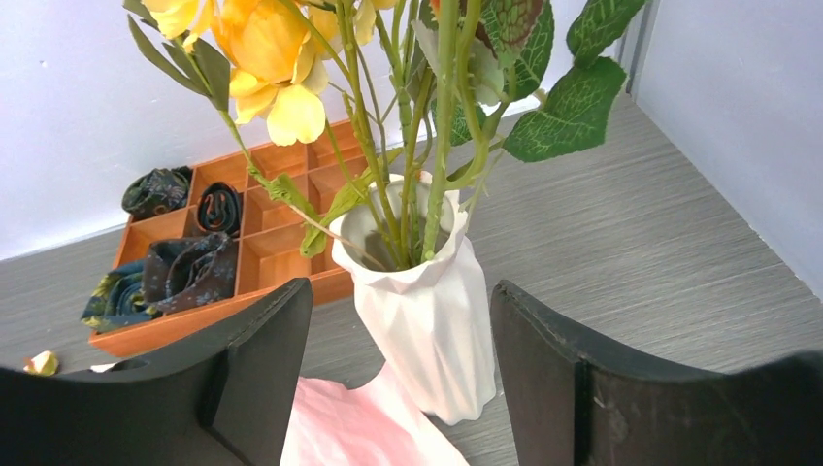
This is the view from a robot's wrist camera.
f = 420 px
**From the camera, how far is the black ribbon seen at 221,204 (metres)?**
0.510

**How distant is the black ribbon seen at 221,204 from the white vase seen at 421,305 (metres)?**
0.387

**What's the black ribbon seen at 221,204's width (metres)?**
0.050

